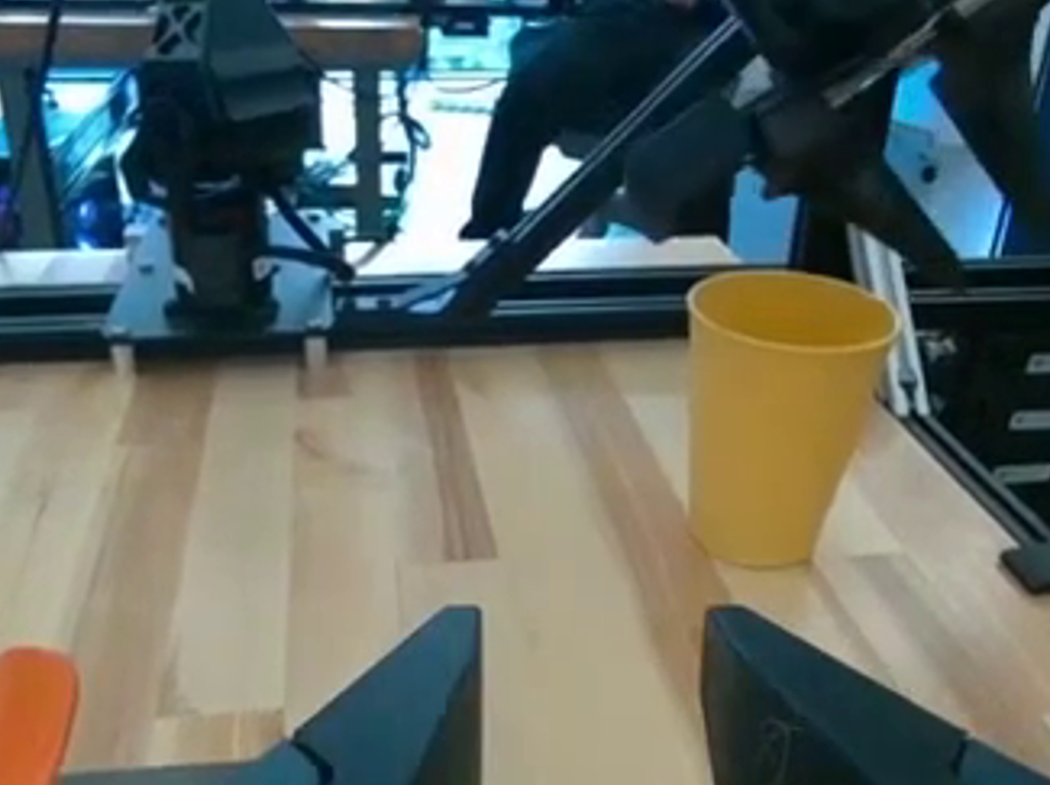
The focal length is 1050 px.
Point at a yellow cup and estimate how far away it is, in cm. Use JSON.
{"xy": [751, 466], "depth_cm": 41.3}
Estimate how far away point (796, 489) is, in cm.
41.5
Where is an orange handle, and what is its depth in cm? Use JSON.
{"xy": [33, 680], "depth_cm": 20.8}
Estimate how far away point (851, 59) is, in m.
0.343
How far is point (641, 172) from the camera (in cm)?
35.2
